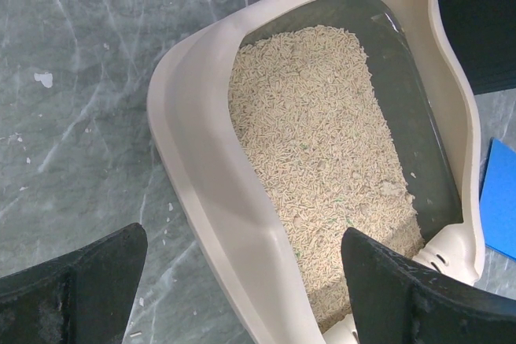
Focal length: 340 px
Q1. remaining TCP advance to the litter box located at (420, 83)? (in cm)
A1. 22.7 cm

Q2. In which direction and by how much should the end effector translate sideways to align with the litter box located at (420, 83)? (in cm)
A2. right: 17.3 cm

